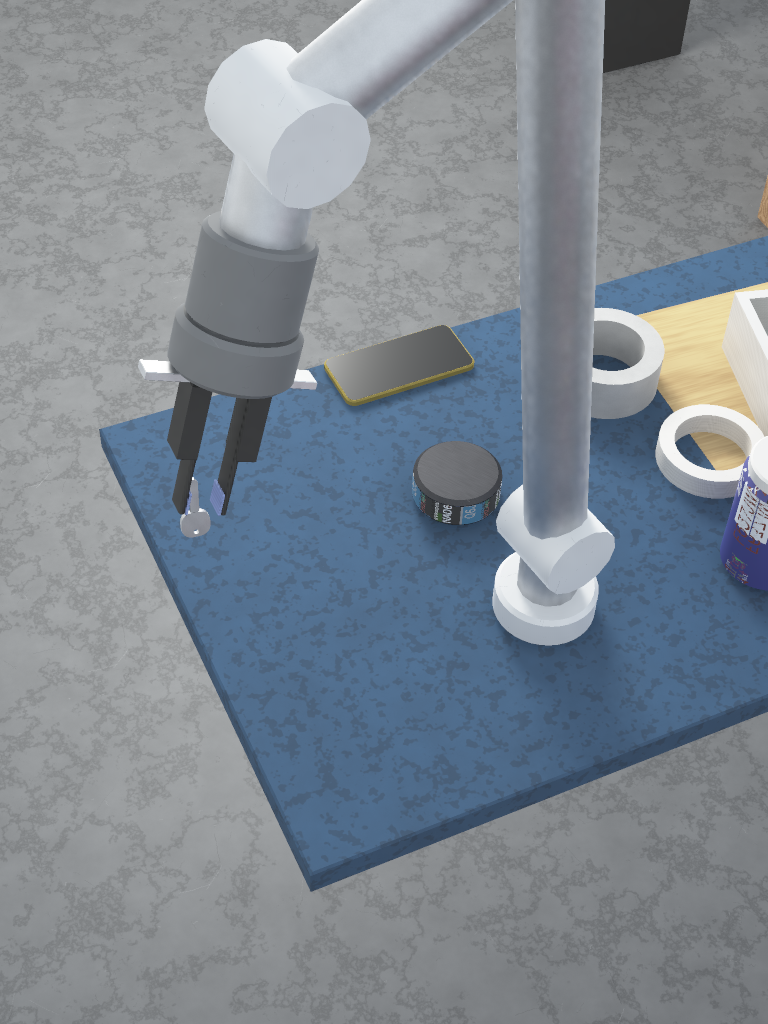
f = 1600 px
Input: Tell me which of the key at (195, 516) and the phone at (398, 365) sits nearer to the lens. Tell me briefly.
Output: Should be the key.
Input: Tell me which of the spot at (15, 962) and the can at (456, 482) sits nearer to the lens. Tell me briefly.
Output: Should be the can at (456, 482).
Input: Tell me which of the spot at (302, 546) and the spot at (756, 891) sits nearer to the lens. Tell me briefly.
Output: Should be the spot at (302, 546).
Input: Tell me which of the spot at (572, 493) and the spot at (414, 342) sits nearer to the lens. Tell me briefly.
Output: Should be the spot at (572, 493).
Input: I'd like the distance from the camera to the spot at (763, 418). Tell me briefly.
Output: It's about 1.61 meters away.
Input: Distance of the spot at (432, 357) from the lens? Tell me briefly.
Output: That's 1.67 meters.
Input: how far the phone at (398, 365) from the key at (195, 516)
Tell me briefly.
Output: I get 0.60 meters.
